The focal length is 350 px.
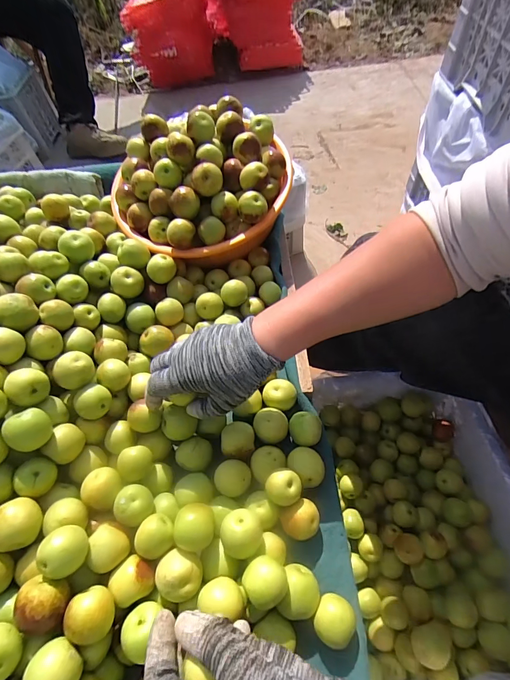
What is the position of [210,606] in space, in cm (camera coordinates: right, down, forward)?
(-3.5, 20.8, 27.2)

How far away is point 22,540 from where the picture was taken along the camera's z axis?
0.29 meters

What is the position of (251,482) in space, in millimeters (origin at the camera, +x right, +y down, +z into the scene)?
(-4, 144, 354)

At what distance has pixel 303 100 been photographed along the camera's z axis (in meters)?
1.69

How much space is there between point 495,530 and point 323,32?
2.56m

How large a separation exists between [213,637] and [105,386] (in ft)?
0.82

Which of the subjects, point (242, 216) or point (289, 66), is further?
point (289, 66)

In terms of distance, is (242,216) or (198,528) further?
(242,216)

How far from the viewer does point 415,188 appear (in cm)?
76.8

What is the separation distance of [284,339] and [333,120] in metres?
1.64

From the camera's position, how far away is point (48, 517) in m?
0.31

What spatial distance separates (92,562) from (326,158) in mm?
1479

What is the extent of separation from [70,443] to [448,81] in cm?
79.5

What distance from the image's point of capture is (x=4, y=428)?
11.87 inches

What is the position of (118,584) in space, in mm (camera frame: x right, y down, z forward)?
(-114, 205, 292)

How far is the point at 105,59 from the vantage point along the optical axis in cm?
203.6

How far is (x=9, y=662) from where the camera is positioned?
245 millimetres

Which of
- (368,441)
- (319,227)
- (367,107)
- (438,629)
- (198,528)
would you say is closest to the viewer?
(198,528)

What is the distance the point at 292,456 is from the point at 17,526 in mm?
249

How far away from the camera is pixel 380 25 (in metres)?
2.04

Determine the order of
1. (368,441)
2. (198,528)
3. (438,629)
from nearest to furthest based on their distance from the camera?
(198,528)
(438,629)
(368,441)

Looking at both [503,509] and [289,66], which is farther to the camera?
[289,66]

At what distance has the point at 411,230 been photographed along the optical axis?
313 millimetres
